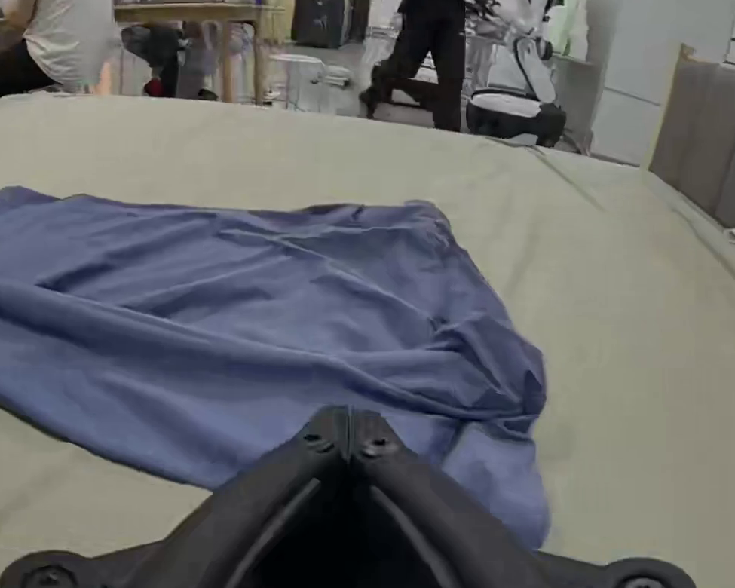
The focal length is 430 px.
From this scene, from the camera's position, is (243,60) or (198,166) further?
(243,60)

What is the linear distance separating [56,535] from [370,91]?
381.4cm

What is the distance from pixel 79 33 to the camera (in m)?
1.19

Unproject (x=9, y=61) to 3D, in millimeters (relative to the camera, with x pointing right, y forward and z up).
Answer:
(-1374, 1075, 817)

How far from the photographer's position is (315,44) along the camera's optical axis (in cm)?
721.7

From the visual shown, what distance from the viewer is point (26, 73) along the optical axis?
3.720 feet

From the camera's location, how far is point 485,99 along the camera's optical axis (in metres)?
2.66

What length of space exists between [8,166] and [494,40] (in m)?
3.57

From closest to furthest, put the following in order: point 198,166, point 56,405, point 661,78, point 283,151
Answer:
point 56,405
point 198,166
point 283,151
point 661,78

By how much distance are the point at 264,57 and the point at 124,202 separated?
211.7 centimetres

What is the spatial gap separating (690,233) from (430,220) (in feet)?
1.87

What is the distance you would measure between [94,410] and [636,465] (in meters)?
0.39

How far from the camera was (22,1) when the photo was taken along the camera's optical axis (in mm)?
968

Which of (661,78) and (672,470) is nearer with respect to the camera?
(672,470)

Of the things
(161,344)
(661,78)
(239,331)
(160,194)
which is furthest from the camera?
(661,78)

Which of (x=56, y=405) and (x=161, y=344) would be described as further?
(x=161, y=344)

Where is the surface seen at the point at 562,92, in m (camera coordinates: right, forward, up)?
(1.716, 3.175, 1.682)

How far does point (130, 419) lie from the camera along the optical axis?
253mm

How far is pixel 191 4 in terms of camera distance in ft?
4.68

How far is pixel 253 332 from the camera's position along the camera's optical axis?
33.8 centimetres

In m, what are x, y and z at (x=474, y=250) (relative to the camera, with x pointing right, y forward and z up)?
(0.131, 0.511, 0.051)

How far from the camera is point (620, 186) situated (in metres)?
0.84

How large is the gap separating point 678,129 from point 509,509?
1.10m
